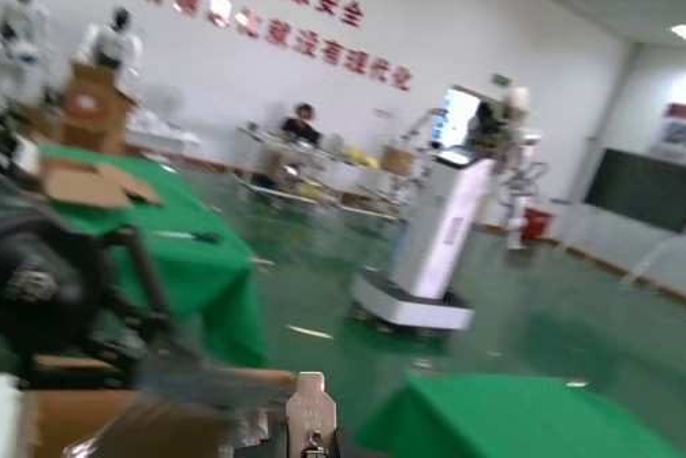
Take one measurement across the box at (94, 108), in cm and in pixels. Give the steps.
True size ≈ 39.7 cm
Edges: (64, 103), (128, 114)
Size in pixels = √((128 − 64)² + (114 − 103)²) = 65 px
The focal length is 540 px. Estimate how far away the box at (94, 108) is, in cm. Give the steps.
Depth = focal length × true size ÷ size in pixels = 540 × 39.7 ÷ 65 = 329.8 cm
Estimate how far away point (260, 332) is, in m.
1.63
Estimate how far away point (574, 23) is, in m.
7.07
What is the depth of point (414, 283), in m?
3.29
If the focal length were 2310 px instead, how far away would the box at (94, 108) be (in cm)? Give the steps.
Depth = focal length × true size ÷ size in pixels = 2310 × 39.7 ÷ 65 = 1410.9 cm
